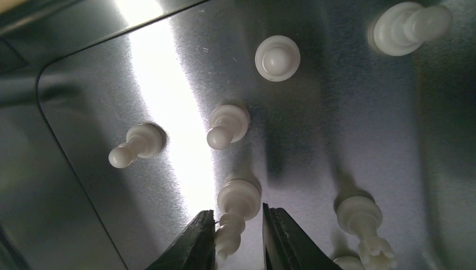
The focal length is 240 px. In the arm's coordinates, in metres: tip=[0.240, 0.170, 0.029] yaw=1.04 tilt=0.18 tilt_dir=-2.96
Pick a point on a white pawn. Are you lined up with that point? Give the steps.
White pawn: at (142, 144)
Where the gripper would land: (243, 222)
Offset right in the picture ≈ -0.044 m
Offset up in the picture ≈ 0.028 m
Picture right, in the arm's axes = (cos(yaw), sin(yaw)) = (cos(1.04), sin(1.04)) = (0.506, 0.862)
Picture up, in the arm's axes = (-sin(yaw), cos(yaw)) = (-0.862, 0.506)
Move = offset right * picture right + offset up * picture up = -0.044 * (0.506, 0.862) + 0.028 * (-0.862, 0.506) = (-0.046, -0.024) m
Goal = tip + move = (0.240, 0.170) + (-0.046, -0.024) = (0.194, 0.146) m
Length of the move = sqrt((-0.046)^2 + (-0.024)^2) = 0.052 m
Lined up (within 0.02 m)? 0.052 >= 0.02, so no
